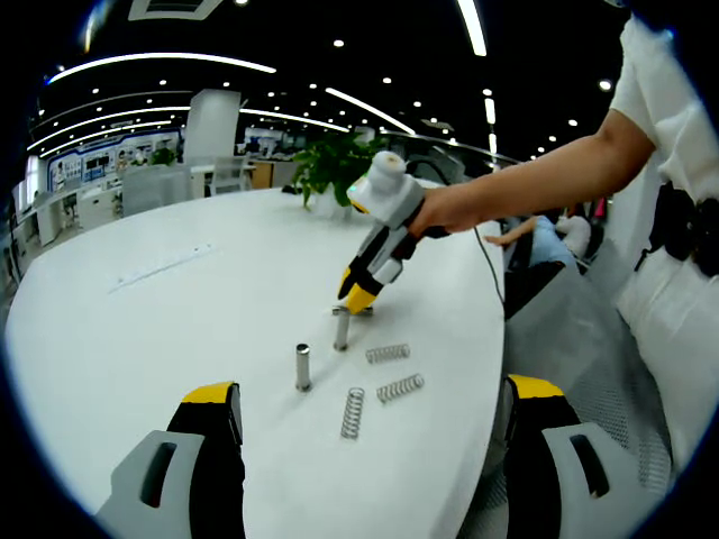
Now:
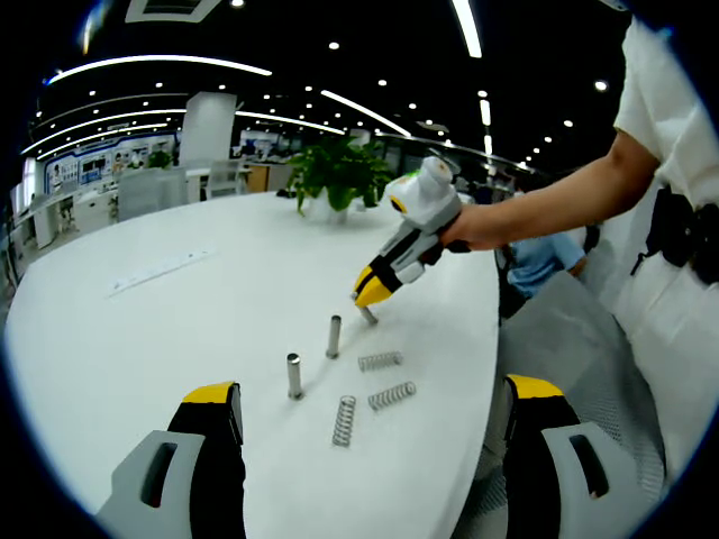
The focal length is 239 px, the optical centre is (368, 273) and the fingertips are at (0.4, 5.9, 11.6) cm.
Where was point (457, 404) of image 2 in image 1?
[464, 398]
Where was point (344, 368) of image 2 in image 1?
[352, 361]
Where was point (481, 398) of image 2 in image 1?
[488, 391]
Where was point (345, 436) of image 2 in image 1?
[353, 429]
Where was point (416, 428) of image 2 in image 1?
[424, 420]
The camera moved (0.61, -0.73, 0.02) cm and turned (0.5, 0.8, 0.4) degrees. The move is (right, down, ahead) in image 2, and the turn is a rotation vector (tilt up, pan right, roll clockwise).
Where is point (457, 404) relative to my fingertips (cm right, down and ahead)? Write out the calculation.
In image 1: (464, 398)
Lens distortion: too large to triangulate
Estimated depth ≈ 23.5 cm
Right of the camera ≈ 10.5 cm
Down from the camera ≈ 15.4 cm
Offset = (right, down, depth) − fingertips = (10.5, 15.4, 23.5) − (0.4, 5.9, 11.6) = (10.1, 9.5, 11.9) cm
Is that point where the fingertips would close? no
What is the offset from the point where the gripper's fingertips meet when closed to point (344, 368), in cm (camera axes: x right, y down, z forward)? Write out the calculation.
In image 1: (352, 361)
Lens distortion: small
Corrected for the turn = (352, 361) rotated by (-0.5, -0.8, -0.4) degrees = (349, 364)
Disparity in x = 349 − 344 = 5 px, too small to triangulate
Estimated depth ≈ 26.6 cm
Right of the camera ≈ -2.8 cm
Down from the camera ≈ 11.3 cm
Offset = (right, down, depth) − fingertips = (-2.8, 11.3, 26.6) − (0.4, 5.9, 11.6) = (-3.2, 5.4, 15.0) cm
Is that point where the fingertips would close? no
